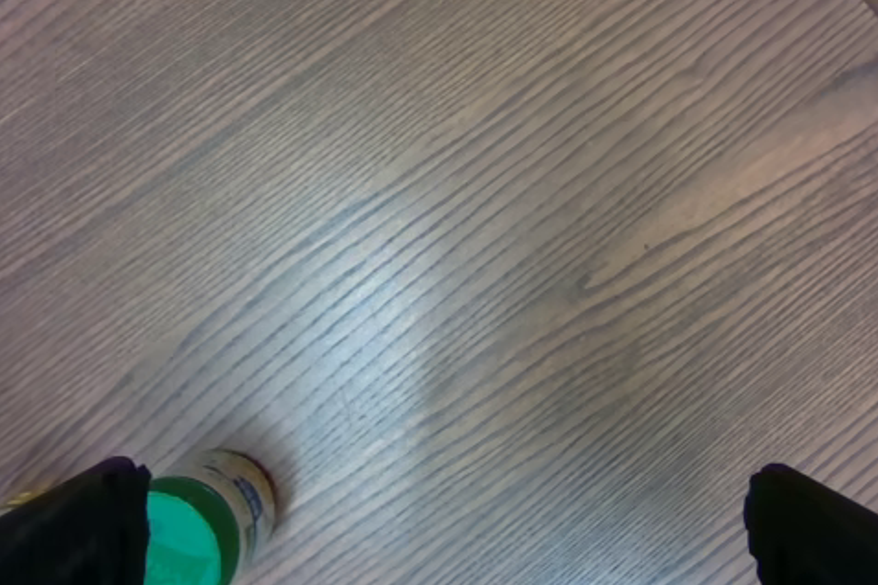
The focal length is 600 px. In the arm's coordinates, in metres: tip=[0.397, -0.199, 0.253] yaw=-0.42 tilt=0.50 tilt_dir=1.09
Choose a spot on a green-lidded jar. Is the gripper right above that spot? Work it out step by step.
Green-lidded jar: pixel (212, 503)
Where the gripper would land: (447, 363)
Error right in the picture ≈ -0.108 m
Error up in the picture ≈ -0.059 m
Picture right, in the arm's axes = (cos(yaw), sin(yaw)) = (cos(-0.42), sin(-0.42)) = (0.913, -0.408)
Picture up, in the arm's axes = (-sin(yaw), cos(yaw)) = (0.408, 0.913)
Move = error right × picture right + error up × picture up = -0.108 × (0.913, -0.408) + (-0.059) × (0.408, 0.913) = (-0.123, -0.010) m
Goal = tip + move = (0.397, -0.199) + (-0.123, -0.010) = (0.274, -0.209) m
Distance to move = √((-0.123)² + (-0.010)²) = 0.123 m
Lined up (within 0.02 m)? 0.123 ≥ 0.02, so no
